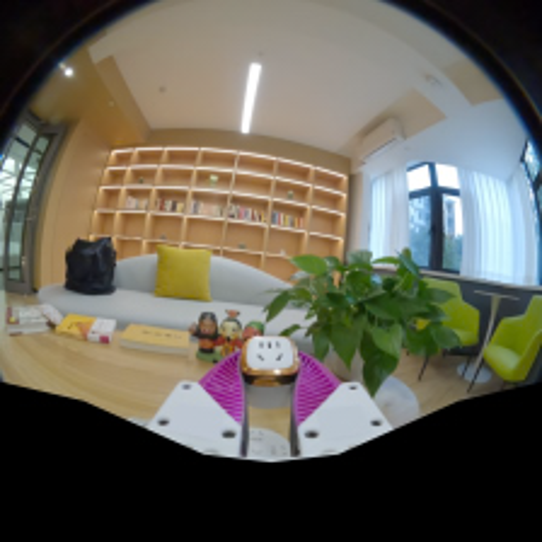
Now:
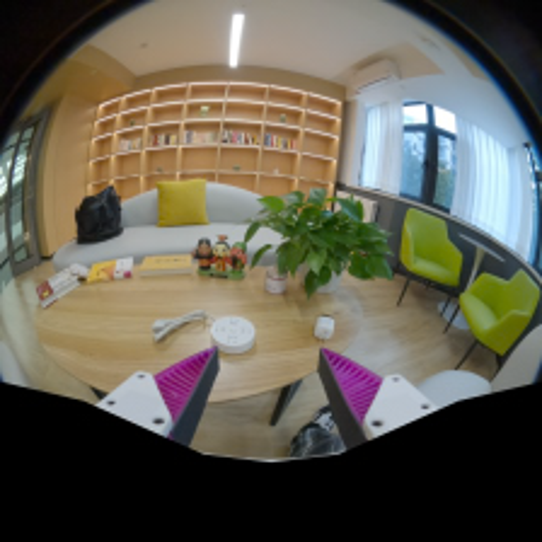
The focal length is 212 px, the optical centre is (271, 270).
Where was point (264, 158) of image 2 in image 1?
[271, 237]
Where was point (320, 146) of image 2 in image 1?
[326, 225]
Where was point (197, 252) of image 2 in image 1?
[197, 329]
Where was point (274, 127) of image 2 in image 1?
[282, 203]
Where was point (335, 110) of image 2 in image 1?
[340, 184]
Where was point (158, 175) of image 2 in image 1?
[161, 242]
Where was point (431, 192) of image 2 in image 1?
[440, 257]
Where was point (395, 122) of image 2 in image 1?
[400, 189]
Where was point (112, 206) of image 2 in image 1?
[106, 259]
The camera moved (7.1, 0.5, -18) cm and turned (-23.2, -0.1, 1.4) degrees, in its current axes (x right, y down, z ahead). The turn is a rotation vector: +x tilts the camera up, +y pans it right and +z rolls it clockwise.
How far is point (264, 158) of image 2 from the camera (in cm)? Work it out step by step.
Same point in image 1: (271, 237)
Lens distortion: too large to triangulate
Depth by eye ≈ 270.7 cm
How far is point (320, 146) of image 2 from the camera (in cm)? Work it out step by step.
Same point in image 1: (326, 225)
Lens distortion: too large to triangulate
Depth by eye ≈ 278.3 cm
